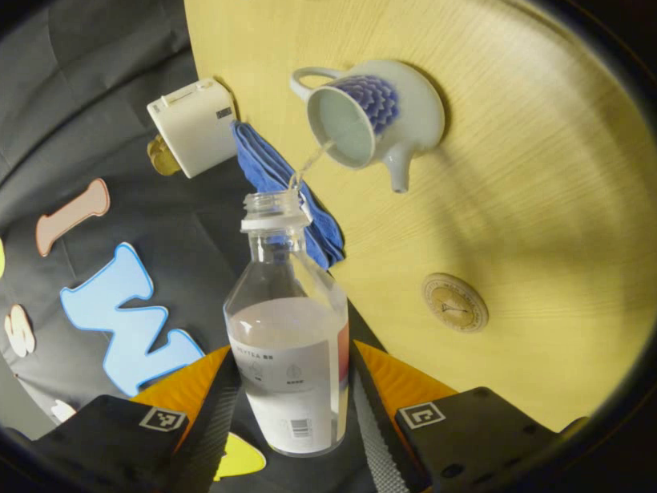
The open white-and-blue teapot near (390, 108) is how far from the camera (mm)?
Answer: 119mm
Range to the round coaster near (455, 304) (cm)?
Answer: 28.5cm
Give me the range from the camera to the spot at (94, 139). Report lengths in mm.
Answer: 338mm
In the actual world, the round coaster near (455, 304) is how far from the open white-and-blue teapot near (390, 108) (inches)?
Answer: 10.4in
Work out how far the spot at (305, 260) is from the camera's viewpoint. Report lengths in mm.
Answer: 114mm
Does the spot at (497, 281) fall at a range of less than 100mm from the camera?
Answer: No
